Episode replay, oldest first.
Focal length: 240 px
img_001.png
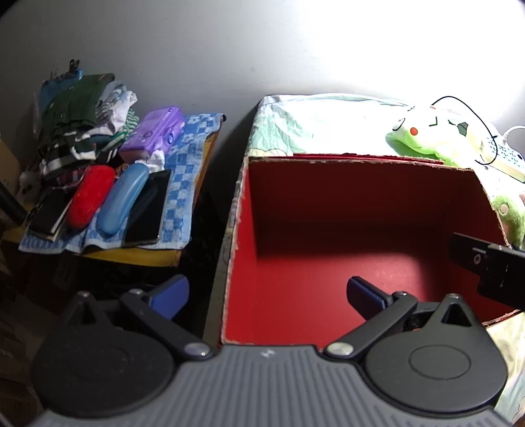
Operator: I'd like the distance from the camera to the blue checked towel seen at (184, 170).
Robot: Approx. 46.0 cm
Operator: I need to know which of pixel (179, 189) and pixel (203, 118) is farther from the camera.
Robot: Pixel (203, 118)
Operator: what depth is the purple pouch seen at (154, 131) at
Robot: Approx. 45.2 cm
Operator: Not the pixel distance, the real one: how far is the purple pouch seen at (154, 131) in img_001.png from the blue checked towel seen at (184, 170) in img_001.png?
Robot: Approx. 11.6 cm
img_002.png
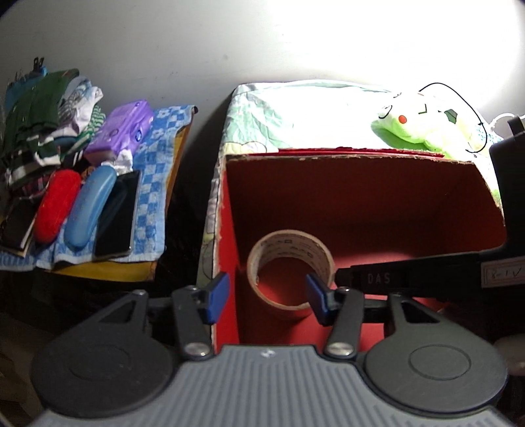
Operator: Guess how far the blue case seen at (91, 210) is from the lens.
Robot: Approx. 31.6 cm
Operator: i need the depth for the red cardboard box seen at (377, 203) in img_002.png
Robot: Approx. 27.5 cm
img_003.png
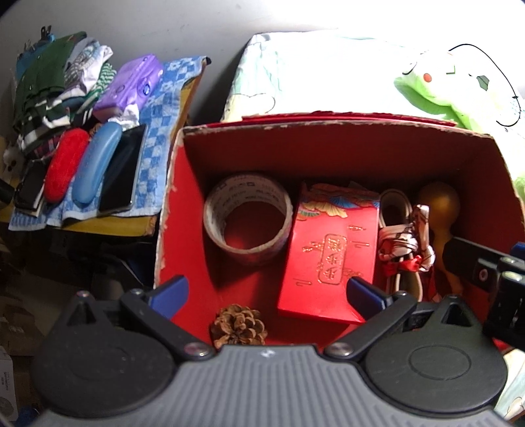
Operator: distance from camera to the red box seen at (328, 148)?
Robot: Approx. 19.5 cm
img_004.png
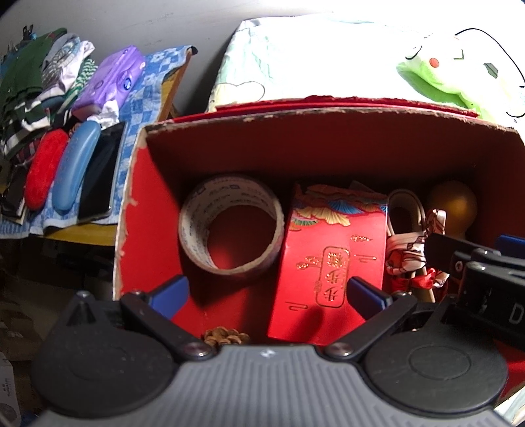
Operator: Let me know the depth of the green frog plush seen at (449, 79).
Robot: Approx. 23.7 cm
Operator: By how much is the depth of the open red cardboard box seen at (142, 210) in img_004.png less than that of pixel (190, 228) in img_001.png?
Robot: 25.6 cm
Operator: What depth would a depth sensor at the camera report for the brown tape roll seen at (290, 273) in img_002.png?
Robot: Approx. 27.7 cm
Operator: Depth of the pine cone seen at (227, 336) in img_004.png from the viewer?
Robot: Approx. 18.4 cm
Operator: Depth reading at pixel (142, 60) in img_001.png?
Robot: Approx. 50.6 cm
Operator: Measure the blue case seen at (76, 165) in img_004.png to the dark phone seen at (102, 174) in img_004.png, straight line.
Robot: Approx. 5.1 cm
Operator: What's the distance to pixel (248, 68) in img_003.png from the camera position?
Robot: Approx. 38.8 cm
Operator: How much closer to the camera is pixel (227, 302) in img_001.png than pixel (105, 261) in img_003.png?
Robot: 52.7 cm
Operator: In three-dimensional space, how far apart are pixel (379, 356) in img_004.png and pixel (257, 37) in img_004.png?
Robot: Approx. 47.1 cm
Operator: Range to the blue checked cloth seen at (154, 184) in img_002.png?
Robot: Approx. 38.0 cm
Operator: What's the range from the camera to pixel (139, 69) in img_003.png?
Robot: Approx. 36.1 cm
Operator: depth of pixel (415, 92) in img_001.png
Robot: Approx. 52.4 cm
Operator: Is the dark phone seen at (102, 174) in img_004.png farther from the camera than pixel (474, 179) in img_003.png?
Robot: Yep
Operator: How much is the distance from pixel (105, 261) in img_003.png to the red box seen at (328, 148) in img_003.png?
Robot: Approx. 81.8 cm
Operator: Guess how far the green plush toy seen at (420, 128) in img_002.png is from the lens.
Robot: Approx. 36.5 cm
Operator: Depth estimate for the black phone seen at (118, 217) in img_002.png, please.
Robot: Approx. 34.0 cm
